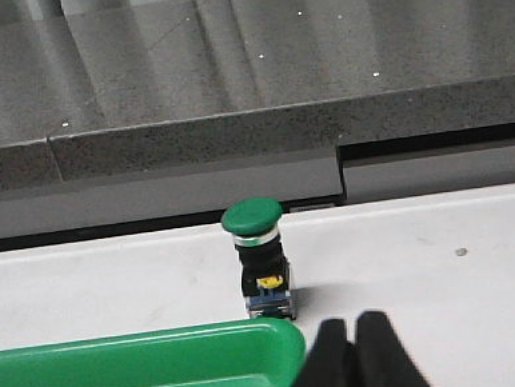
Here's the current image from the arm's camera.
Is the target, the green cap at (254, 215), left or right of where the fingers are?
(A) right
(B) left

B

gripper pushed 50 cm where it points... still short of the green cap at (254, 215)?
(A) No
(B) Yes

A

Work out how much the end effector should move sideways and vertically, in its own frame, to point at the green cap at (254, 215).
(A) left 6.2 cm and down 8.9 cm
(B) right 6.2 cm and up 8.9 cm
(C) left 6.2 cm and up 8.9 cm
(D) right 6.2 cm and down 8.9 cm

A

